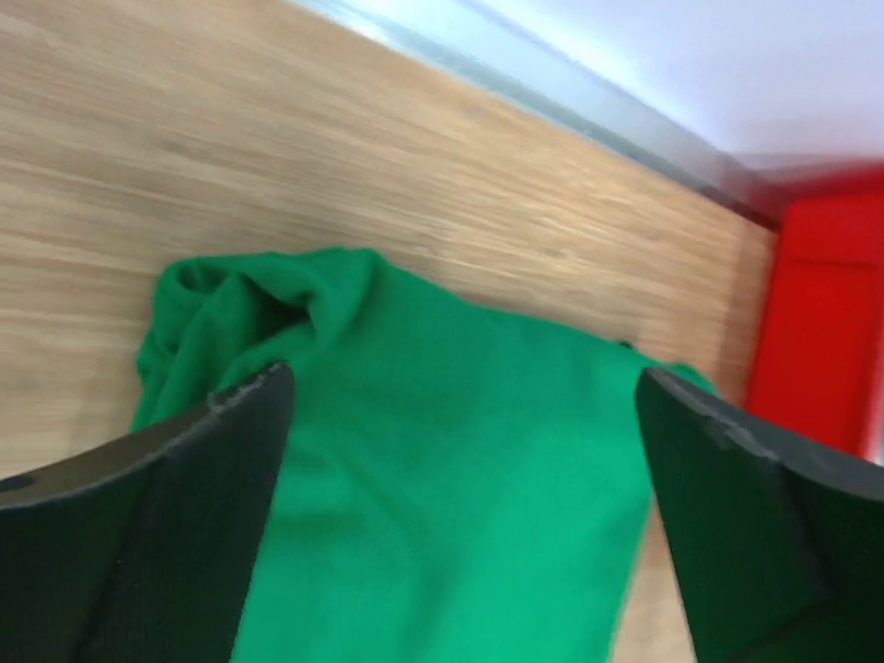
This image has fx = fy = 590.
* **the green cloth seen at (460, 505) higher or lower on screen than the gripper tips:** Lower.
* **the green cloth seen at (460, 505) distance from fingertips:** 6.6 cm.
